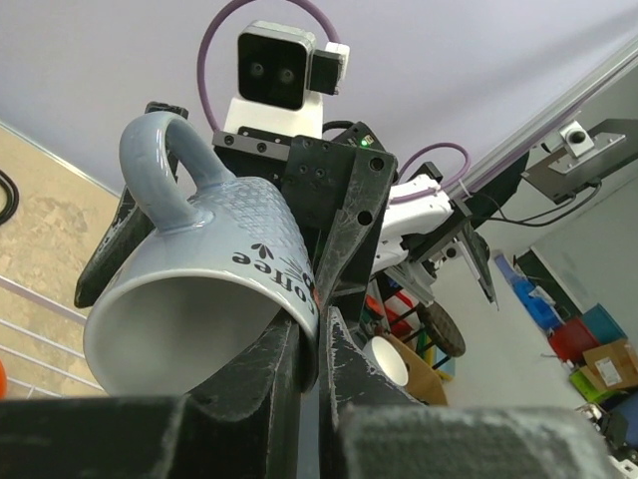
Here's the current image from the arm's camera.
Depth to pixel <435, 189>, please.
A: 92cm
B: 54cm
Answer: B
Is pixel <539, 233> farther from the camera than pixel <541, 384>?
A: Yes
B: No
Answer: A
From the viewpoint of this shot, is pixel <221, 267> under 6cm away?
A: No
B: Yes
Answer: A
